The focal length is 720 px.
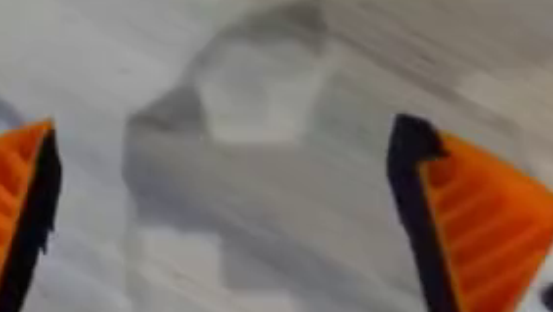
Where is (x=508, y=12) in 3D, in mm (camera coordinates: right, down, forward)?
(105, -66, 336)

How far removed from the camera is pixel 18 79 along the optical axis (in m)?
0.344

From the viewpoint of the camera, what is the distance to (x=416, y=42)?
339 mm

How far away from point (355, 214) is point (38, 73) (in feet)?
0.558

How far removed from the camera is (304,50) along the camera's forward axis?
34.0cm

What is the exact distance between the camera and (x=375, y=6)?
33.6 centimetres

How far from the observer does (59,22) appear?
339 mm

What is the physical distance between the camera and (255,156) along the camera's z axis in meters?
0.350

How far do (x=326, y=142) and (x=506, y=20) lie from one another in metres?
0.099

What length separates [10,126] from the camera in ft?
1.144

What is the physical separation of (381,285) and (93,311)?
0.145m

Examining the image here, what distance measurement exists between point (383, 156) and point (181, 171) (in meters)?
0.098

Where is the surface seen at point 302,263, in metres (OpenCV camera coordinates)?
(0.012, 0.053, 0.359)

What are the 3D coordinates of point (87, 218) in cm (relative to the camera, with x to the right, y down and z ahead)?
(-9.5, 3.2, 35.6)

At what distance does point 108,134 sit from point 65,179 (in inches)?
1.28

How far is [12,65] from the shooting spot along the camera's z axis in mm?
343

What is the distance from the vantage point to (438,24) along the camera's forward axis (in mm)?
337

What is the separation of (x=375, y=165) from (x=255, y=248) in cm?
7.1
